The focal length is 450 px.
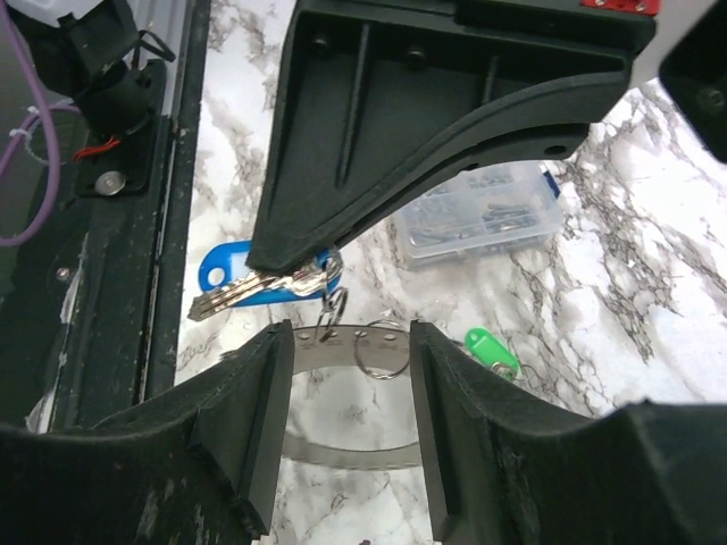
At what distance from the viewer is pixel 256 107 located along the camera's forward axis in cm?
49.5

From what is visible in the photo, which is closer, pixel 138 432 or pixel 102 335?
pixel 138 432

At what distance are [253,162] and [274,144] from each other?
13.39 inches

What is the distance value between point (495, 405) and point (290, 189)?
0.092m

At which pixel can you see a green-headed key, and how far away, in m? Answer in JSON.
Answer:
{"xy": [491, 349], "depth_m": 0.357}

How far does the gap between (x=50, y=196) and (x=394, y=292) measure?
332 mm

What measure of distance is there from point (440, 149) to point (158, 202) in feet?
1.266

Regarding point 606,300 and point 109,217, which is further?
point 109,217

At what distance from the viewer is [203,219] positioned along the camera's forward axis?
0.424 metres

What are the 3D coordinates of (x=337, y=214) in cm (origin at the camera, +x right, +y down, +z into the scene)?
(-0.9, -1.9, 13.6)

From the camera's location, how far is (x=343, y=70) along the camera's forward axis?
14.1cm

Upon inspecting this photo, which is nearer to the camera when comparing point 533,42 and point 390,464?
point 533,42

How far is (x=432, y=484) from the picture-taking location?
10.6 cm

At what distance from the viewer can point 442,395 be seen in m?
0.092

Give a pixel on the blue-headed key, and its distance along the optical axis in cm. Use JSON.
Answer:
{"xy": [227, 267], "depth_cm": 14.7}

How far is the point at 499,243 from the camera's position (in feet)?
1.261

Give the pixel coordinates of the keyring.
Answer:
[358,357]

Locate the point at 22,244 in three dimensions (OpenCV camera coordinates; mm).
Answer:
(-322, -29, 411)

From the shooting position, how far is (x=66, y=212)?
429mm

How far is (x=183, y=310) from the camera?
38.0 cm
